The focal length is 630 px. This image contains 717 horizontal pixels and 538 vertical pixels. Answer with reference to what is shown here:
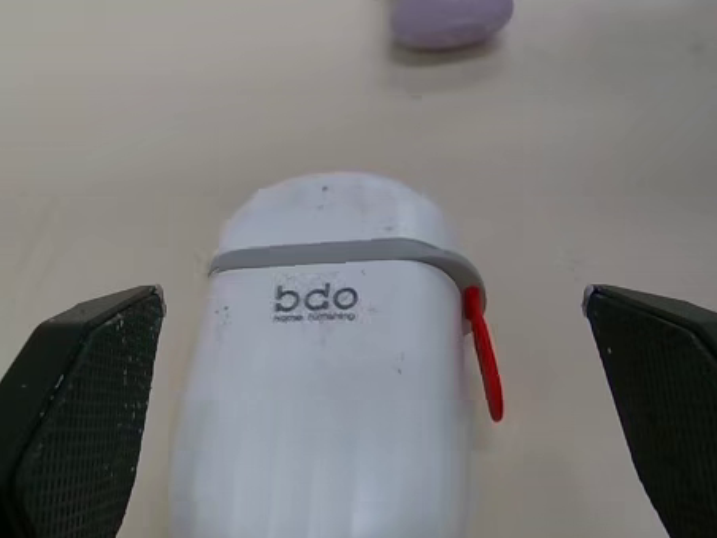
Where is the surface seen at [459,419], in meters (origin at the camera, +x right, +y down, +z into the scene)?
(0.020, 0.031, 0.128)

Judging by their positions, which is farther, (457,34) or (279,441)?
(457,34)

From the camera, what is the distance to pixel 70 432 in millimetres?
65

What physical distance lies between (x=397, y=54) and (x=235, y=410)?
0.561 feet

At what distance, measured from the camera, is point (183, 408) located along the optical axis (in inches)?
5.26

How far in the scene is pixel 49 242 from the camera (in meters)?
0.220

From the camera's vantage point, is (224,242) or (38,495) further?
(224,242)

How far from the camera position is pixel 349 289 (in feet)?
0.452

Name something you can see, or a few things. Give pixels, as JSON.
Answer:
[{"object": "grey band", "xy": [337, 254]}]

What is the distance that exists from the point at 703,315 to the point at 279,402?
7.8 cm

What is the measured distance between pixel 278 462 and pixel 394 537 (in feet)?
0.085

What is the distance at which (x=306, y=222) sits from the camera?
153 mm

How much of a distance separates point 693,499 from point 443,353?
0.198 ft

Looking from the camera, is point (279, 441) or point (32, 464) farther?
point (279, 441)

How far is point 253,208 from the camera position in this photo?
0.160 m

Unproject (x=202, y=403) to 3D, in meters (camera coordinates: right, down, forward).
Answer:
(-0.034, 0.029, 0.132)

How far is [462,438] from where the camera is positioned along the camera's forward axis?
126 millimetres

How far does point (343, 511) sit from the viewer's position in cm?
11.0
